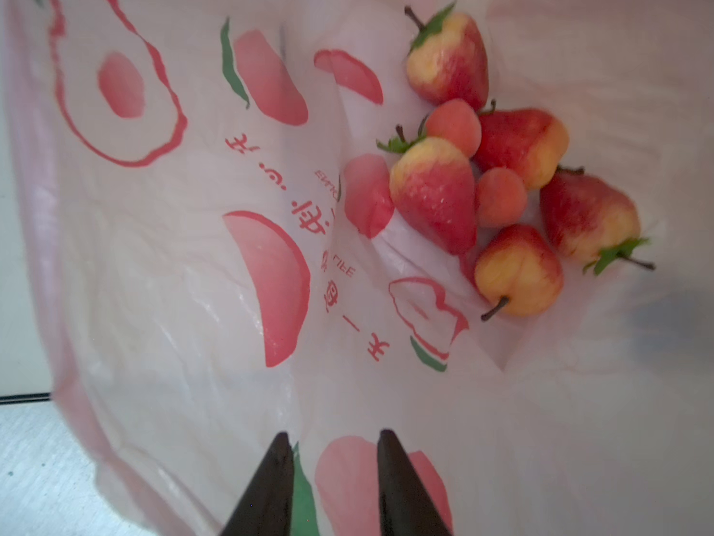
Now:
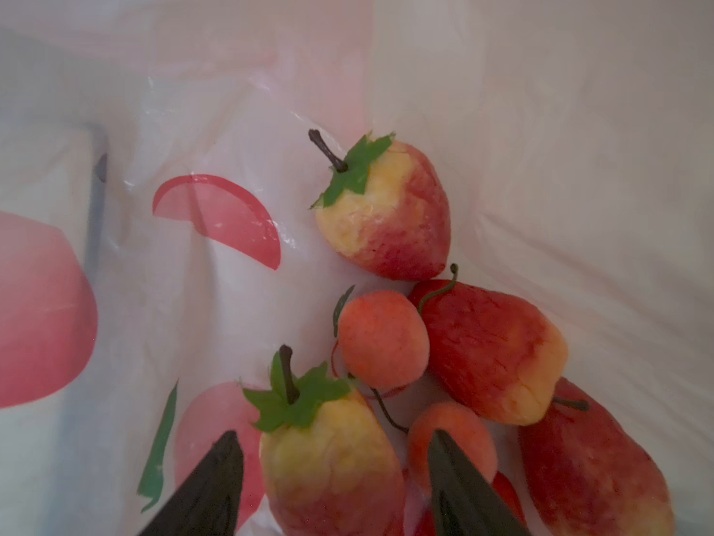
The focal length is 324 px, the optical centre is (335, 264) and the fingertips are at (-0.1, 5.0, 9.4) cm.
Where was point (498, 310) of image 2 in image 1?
[522, 115]
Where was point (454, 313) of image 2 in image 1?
[495, 122]
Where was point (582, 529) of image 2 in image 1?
[577, 229]
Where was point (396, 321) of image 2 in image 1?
[462, 113]
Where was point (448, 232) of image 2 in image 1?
[487, 75]
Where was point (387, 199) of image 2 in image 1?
[454, 38]
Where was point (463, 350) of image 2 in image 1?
[502, 136]
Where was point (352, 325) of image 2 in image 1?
[435, 117]
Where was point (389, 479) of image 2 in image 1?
[468, 168]
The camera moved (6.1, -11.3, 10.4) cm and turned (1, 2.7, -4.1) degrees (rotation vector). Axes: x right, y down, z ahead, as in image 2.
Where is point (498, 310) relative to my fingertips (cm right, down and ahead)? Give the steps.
Same point in image 1: (522, 115)
Lens distortion: small, but non-square pixels can throw off triangulation
Estimated depth ~ 14.5 cm
Right of the camera ~ 7.3 cm
Down from the camera ~ 1.9 cm
Offset = (right, down, depth) - fingertips = (7.3, 1.9, 14.5) - (-0.1, 5.0, 9.4) = (7.4, -3.1, 5.1) cm
Between the fingers? no
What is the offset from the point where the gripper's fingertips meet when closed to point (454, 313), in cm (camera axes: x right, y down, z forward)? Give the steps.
Same point in image 1: (495, 122)
Lens distortion: small, but non-square pixels can throw off triangulation
Estimated depth ~ 14.9 cm
Right of the camera ~ 5.5 cm
Down from the camera ~ 2.1 cm
Offset = (right, down, depth) - fingertips = (5.5, 2.1, 14.9) - (-0.1, 5.0, 9.4) = (5.6, -2.9, 5.5) cm
Between the fingers? no
